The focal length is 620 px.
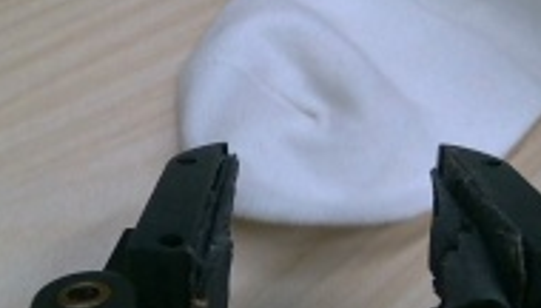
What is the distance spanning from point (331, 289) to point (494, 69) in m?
0.079

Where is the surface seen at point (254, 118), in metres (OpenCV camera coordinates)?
(-0.003, -0.008, 0.134)

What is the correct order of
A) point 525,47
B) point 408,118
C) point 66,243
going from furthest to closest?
point 525,47, point 408,118, point 66,243

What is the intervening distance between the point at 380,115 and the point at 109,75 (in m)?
0.065

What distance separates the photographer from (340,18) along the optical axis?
0.163 m

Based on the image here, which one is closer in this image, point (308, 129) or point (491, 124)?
point (308, 129)

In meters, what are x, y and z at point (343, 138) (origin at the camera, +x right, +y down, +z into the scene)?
(0.016, -0.003, 0.137)

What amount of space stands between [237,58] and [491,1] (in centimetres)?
7.7

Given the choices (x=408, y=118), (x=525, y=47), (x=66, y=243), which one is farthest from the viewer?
(x=525, y=47)

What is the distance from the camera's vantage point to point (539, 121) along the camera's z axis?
16.4 cm

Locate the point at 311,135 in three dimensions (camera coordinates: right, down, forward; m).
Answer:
(0.009, -0.004, 0.136)

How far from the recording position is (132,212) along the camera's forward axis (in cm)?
13.2

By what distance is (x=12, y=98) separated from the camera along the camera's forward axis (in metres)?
0.143

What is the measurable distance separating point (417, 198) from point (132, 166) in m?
0.062

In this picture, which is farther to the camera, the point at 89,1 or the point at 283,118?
the point at 89,1

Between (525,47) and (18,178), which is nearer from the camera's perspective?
(18,178)

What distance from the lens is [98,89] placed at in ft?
0.485

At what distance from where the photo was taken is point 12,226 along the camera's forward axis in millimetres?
126

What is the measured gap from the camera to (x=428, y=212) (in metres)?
0.135

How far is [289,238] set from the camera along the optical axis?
0.130 metres

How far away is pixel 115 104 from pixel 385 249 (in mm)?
70

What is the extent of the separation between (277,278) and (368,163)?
3.1 centimetres

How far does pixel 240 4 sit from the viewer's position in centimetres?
16.1
